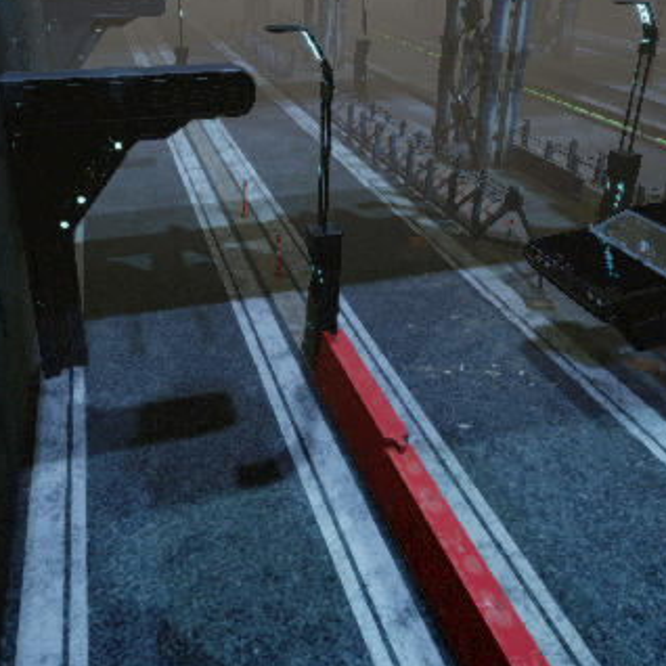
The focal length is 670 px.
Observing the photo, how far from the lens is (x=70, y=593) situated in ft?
26.5

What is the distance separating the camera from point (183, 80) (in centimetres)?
920

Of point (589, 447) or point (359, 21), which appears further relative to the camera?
point (359, 21)

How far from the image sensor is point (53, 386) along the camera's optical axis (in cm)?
1099

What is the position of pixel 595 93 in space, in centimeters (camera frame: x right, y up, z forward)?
(1265, 1167, 3150)

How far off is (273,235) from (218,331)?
169 inches

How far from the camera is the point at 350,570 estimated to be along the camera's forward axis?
28.1 ft

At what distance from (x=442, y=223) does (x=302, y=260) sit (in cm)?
419

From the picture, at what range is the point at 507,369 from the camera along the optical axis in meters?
12.0

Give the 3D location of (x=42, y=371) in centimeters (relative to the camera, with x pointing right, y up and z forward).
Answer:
(-488, -58, 1128)

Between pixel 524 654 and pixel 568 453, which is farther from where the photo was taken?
pixel 568 453

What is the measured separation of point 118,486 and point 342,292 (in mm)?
6194

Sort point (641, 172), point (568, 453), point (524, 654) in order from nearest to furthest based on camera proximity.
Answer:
point (524, 654)
point (568, 453)
point (641, 172)

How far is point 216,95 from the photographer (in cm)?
952

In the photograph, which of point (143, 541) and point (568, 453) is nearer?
point (143, 541)

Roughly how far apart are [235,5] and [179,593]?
5821 centimetres

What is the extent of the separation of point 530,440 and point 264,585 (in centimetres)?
450

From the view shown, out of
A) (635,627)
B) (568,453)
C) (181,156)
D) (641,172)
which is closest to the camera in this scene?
(635,627)

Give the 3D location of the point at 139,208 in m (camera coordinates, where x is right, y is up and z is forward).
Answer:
(-5.12, 3.33, 17.06)

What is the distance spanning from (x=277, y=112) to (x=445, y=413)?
59.3 ft

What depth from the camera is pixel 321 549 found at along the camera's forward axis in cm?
878

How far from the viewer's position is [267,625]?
26.1 ft

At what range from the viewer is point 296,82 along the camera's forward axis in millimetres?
29980
